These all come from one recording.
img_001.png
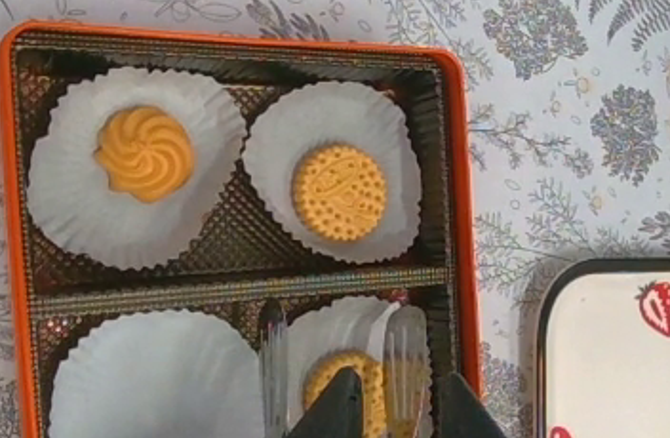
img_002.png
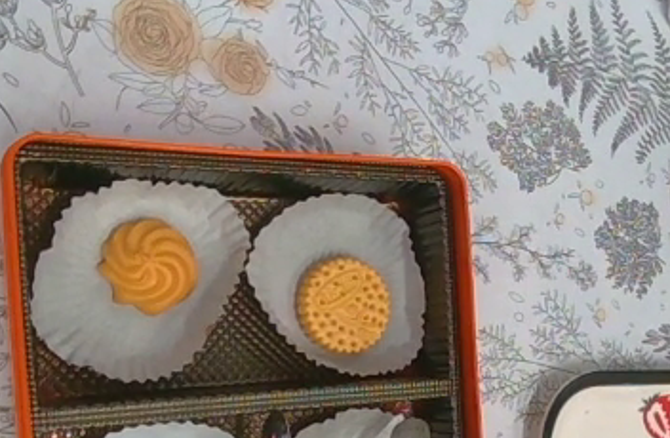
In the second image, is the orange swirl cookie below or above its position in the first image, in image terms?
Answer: below
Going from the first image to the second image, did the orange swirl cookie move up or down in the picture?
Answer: down
